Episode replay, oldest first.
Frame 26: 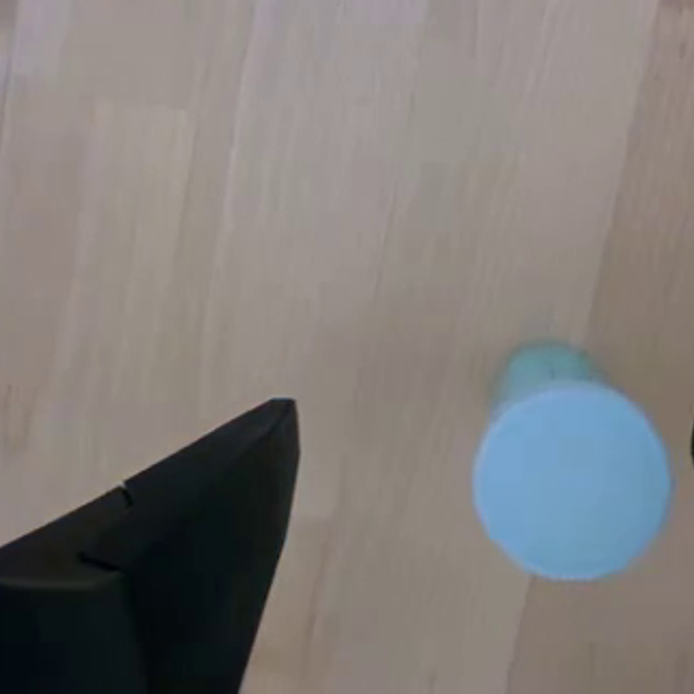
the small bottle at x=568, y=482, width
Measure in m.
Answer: The small bottle at x=568, y=482: about 0.026 m.
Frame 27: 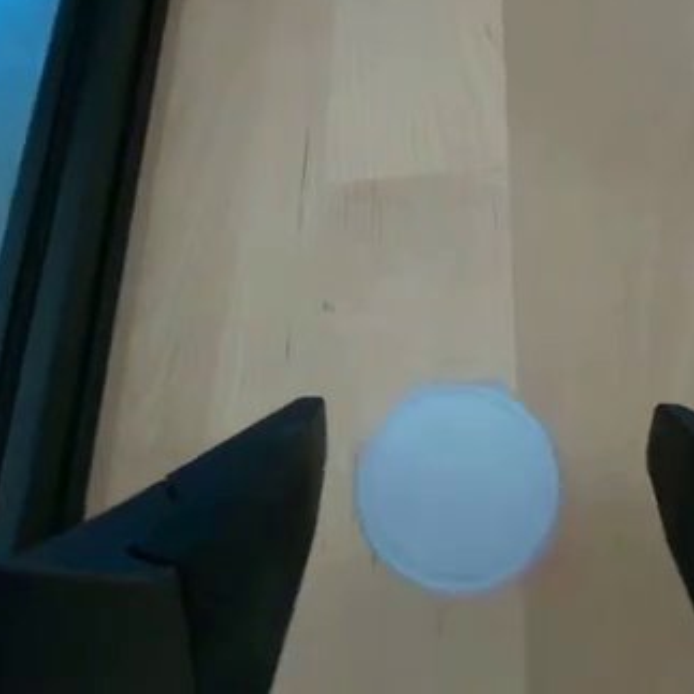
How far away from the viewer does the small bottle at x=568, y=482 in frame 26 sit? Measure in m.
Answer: 0.093 m or so.
